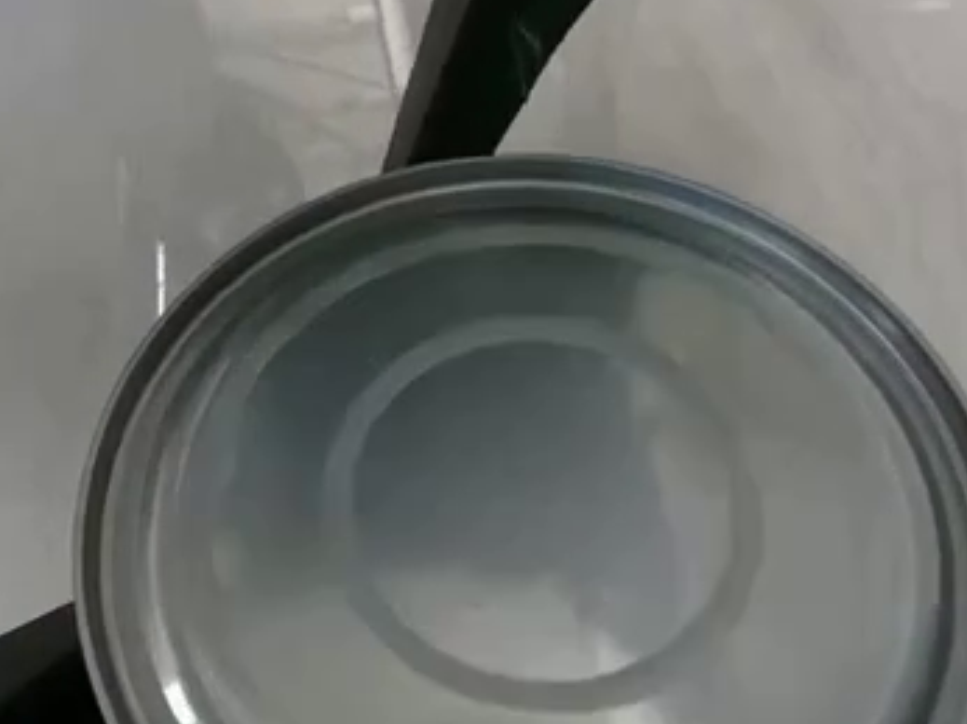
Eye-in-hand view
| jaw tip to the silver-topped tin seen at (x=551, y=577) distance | 3.2 cm |
